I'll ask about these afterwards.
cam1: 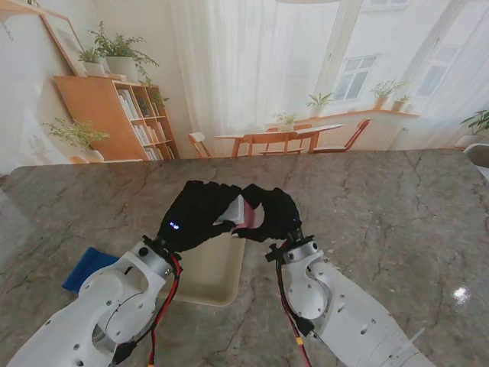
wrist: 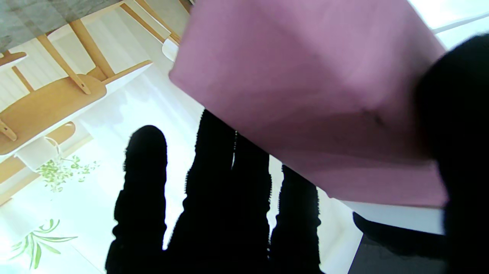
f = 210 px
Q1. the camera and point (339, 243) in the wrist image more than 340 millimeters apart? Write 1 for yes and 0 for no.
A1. 1

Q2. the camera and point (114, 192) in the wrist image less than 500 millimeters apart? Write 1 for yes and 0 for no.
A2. 1

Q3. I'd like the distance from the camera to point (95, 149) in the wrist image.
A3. 337 millimeters

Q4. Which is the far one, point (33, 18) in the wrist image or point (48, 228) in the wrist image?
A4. point (48, 228) in the wrist image

